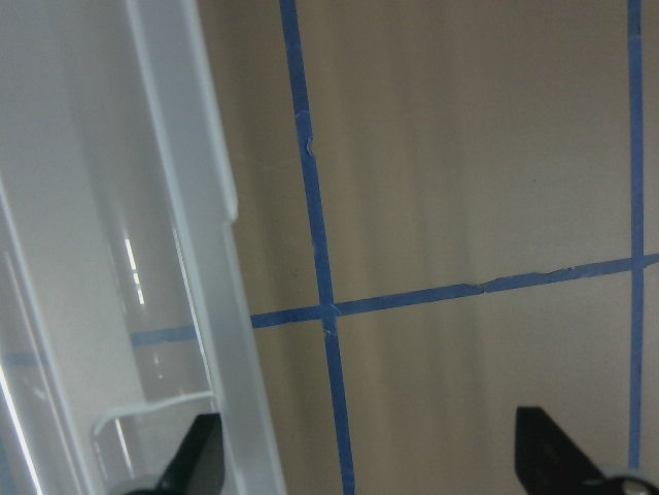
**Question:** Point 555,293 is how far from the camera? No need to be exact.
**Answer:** 36 cm

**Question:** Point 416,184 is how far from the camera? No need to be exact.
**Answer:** 33 cm

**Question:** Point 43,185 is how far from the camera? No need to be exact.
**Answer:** 30 cm

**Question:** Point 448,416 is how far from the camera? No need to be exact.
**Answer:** 37 cm

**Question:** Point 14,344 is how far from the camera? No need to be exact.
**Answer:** 32 cm

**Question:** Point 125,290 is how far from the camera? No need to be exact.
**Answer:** 32 cm

